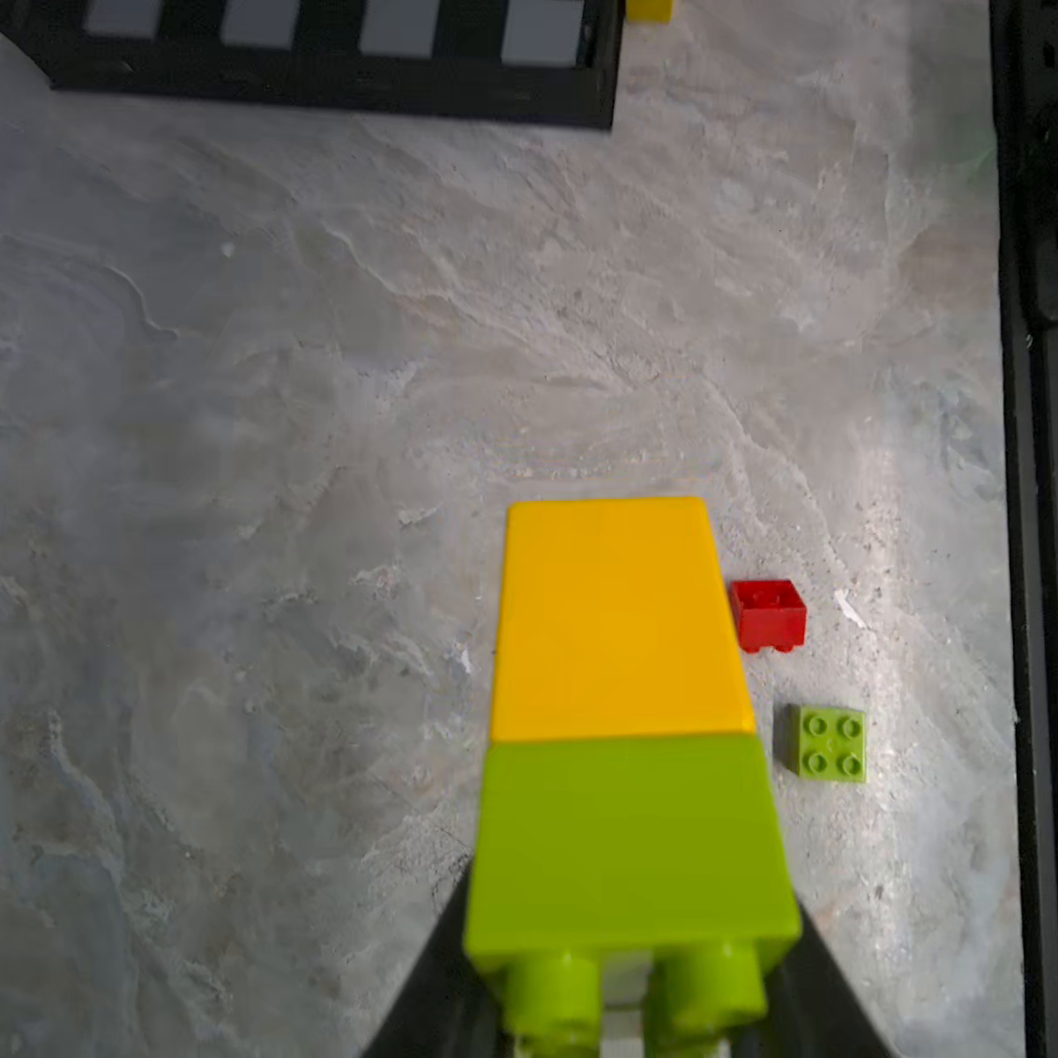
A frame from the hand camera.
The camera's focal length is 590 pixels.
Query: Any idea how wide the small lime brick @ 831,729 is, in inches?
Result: 1.3 inches
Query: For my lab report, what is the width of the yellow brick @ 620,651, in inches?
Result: 1.2 inches
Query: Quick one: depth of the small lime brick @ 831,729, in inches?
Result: 11.4 inches
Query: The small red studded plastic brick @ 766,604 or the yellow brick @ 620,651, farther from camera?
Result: the small red studded plastic brick
